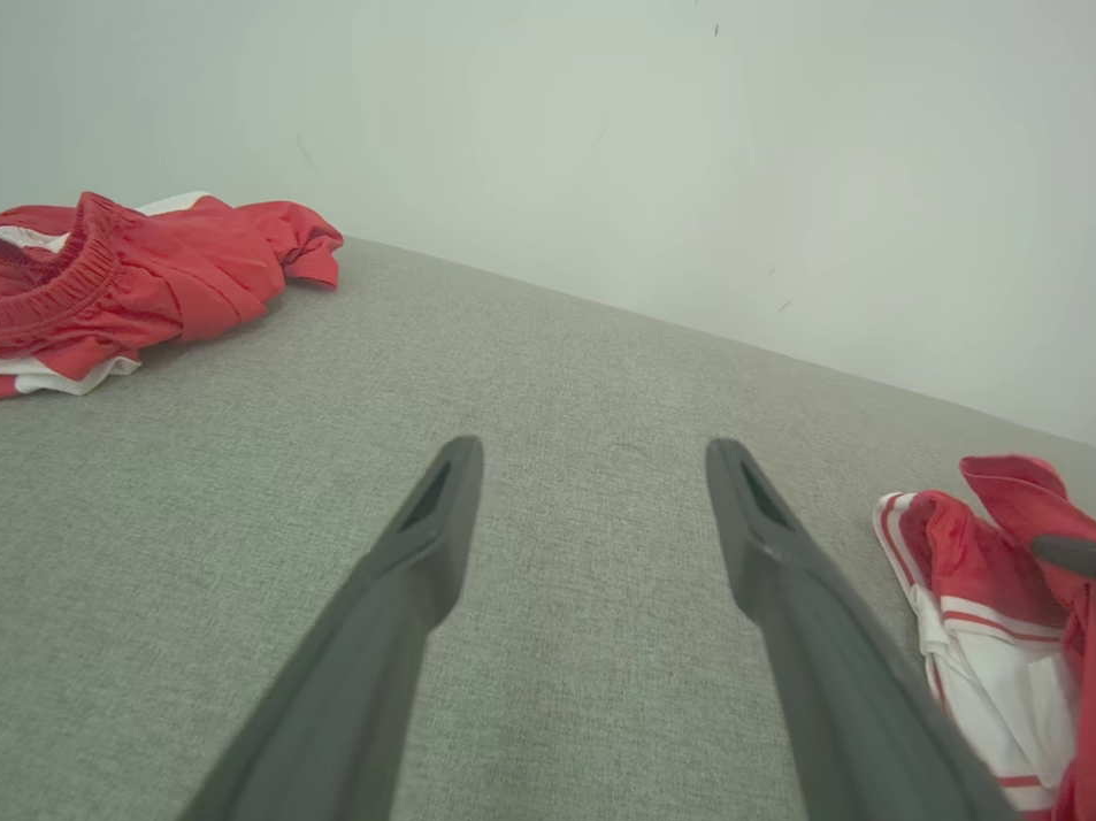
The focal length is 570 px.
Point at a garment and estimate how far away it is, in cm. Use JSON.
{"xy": [99, 279], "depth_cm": 24.7}
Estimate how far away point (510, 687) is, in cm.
19.6
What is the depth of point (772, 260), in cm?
65.3
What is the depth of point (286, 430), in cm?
26.3
